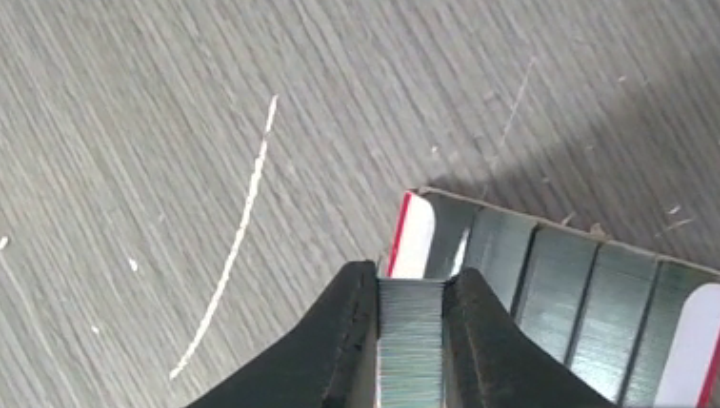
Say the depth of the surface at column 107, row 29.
8.4 in
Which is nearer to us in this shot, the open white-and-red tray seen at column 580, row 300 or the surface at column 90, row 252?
the open white-and-red tray seen at column 580, row 300
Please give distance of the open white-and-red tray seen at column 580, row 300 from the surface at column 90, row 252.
5.1 in
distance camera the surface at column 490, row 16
6.9 in
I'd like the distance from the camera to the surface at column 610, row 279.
6.6 in
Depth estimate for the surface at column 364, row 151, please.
7.5 in
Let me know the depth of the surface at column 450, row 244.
6.9 in
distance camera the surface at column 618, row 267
6.6 in
